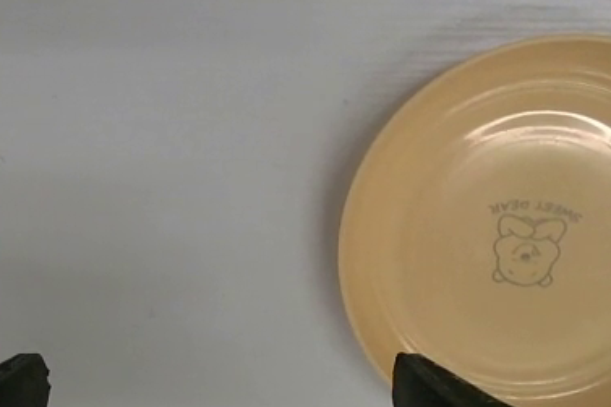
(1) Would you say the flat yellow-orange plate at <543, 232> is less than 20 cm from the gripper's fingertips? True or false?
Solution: False
